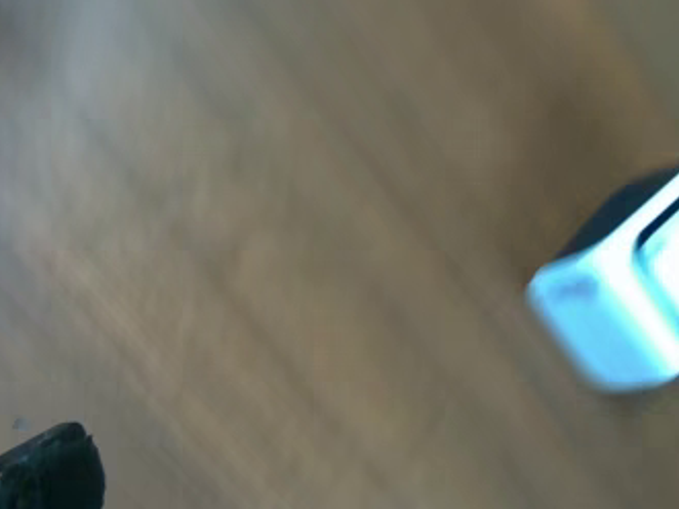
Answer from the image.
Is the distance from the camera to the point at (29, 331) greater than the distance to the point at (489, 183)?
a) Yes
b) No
b
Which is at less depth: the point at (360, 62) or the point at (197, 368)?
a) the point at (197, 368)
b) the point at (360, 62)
a
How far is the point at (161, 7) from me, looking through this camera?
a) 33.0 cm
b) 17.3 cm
a
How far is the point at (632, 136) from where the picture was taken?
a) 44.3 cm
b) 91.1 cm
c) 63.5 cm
a
